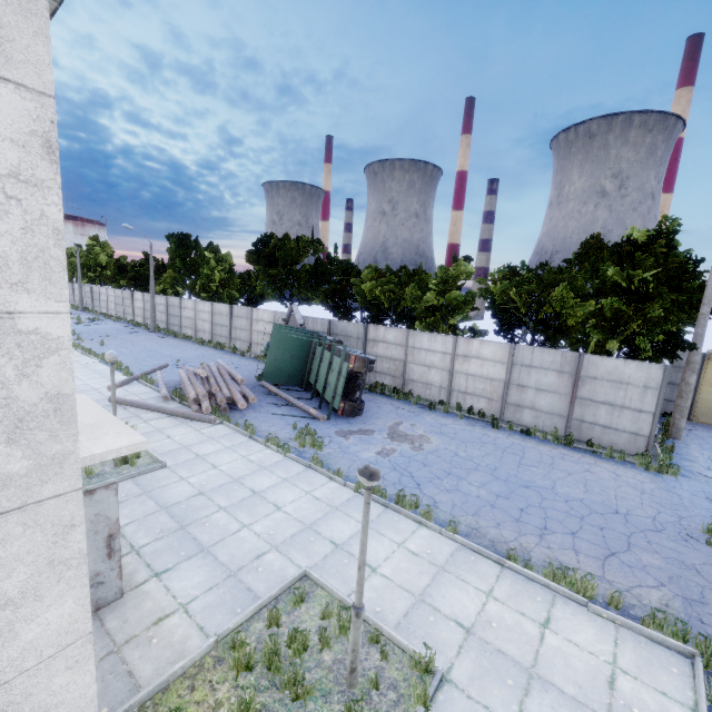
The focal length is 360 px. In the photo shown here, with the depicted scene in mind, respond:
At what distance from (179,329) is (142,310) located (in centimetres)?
880

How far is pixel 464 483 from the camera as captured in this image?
36.3ft

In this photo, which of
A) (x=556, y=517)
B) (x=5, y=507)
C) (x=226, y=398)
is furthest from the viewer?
(x=226, y=398)

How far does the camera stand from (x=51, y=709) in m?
2.88

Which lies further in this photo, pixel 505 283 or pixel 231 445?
pixel 505 283

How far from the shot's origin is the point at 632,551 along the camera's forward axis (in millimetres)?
8500

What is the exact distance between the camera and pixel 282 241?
3019cm

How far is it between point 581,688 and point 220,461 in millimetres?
9896

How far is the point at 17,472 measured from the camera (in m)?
2.46

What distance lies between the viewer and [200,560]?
727 centimetres

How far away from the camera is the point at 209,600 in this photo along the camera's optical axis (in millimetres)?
6379

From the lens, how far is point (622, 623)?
21.1 ft

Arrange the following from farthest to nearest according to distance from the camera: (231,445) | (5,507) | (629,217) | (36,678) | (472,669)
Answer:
(629,217), (231,445), (472,669), (36,678), (5,507)

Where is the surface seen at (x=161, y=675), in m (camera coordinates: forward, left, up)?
(4.98, 2.72, -4.47)

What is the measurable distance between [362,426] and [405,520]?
626 cm

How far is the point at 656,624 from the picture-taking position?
21.1ft

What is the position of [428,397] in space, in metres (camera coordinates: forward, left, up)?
(19.44, -3.98, -2.28)

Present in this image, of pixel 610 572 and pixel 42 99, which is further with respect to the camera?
pixel 610 572

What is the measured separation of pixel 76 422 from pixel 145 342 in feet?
107

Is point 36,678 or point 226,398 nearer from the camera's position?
point 36,678

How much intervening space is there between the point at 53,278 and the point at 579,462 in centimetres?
1556

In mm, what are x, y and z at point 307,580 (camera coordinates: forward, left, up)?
(6969, 947, -4388)

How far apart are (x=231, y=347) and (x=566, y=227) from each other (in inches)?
3150
